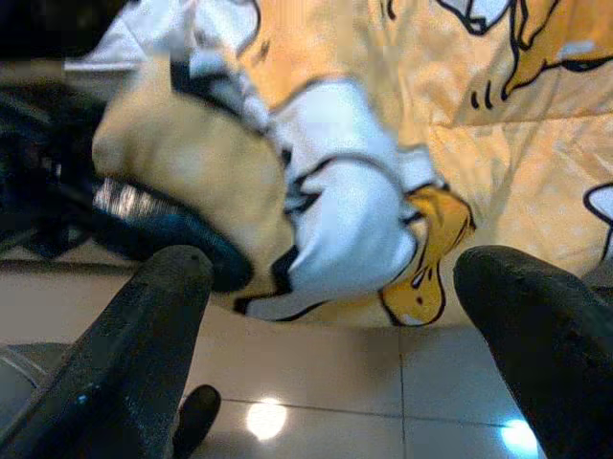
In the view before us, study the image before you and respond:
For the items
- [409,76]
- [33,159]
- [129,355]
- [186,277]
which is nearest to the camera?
[129,355]

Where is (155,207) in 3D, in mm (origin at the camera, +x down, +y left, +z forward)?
(-7, 50, 131)

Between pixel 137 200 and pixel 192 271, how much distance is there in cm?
5.3

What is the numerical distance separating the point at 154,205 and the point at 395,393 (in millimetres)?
678

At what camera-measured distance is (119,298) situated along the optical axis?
74 millimetres

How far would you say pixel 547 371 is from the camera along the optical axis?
2.83 inches

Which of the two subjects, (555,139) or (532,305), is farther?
(555,139)

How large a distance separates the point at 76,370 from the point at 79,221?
90 mm

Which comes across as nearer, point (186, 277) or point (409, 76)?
point (186, 277)

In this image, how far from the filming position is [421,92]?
36.8 cm

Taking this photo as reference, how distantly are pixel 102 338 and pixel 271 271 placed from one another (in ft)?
0.286

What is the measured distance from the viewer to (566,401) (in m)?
0.068

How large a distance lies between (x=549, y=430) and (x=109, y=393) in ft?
0.251

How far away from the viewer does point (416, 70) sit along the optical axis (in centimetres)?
36.1

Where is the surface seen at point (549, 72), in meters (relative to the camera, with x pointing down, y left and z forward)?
(-0.144, -0.226, 0.358)

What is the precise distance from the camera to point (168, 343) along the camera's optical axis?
7.4 centimetres

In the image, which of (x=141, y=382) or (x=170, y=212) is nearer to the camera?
(x=141, y=382)

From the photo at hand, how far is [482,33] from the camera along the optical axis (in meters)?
0.360

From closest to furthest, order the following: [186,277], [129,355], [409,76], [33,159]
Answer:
[129,355]
[186,277]
[33,159]
[409,76]

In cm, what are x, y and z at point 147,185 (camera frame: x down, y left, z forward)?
(-1.4, 5.3, 12.9)

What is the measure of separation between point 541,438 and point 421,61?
0.352 metres

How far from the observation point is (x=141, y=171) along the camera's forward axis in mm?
126

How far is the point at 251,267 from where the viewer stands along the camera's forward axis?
141 mm
